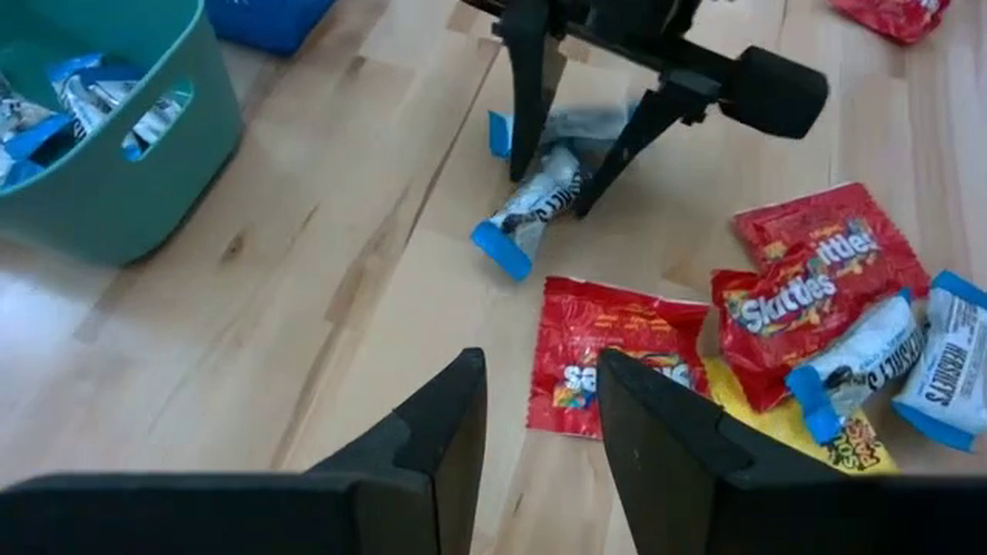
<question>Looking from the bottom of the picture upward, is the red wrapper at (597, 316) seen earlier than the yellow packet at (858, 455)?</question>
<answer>no</answer>
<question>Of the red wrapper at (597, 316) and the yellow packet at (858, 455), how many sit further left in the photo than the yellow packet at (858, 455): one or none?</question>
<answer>one</answer>
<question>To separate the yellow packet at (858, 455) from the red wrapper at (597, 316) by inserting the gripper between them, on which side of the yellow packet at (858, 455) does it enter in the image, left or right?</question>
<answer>left</answer>
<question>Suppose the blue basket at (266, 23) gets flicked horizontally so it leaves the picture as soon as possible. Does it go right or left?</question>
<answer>left</answer>
